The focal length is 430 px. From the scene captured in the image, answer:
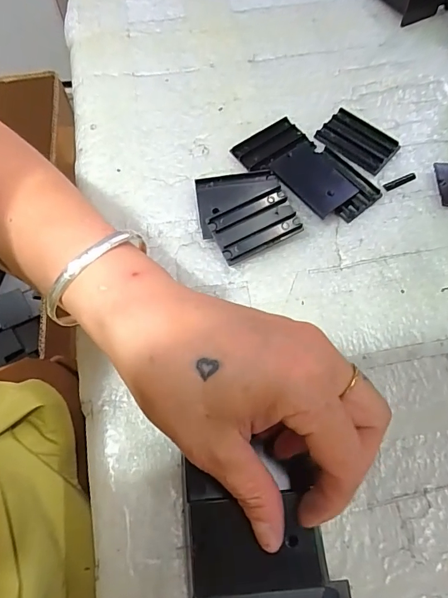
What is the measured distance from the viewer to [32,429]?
0.318m

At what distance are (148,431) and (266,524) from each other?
8.8 cm

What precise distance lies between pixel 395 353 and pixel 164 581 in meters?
0.177

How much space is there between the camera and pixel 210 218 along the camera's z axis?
11.19 inches

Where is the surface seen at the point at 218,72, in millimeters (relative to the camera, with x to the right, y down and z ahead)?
(-4, -189, 358)

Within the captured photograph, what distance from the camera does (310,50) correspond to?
362mm

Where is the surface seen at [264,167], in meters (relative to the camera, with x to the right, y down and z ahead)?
(0.029, -0.093, 0.304)

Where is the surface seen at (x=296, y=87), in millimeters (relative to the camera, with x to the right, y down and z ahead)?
(58, -170, 344)

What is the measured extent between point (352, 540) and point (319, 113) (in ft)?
0.949

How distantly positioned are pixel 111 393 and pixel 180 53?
11.24 inches

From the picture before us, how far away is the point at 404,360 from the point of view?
10.11 inches

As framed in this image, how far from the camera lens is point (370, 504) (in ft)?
0.739

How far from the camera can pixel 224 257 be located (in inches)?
11.08

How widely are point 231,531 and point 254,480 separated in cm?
3.9

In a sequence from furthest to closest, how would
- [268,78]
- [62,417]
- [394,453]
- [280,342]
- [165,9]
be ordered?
[165,9] > [268,78] > [62,417] > [394,453] > [280,342]

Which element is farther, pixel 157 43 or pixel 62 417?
pixel 157 43

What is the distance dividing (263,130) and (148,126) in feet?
0.289

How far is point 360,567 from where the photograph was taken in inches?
8.41

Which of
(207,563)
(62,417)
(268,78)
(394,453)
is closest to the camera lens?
(207,563)

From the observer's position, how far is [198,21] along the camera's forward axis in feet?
1.241

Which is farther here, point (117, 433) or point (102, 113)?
point (102, 113)

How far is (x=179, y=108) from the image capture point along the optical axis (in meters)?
0.336

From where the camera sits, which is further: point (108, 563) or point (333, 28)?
point (333, 28)
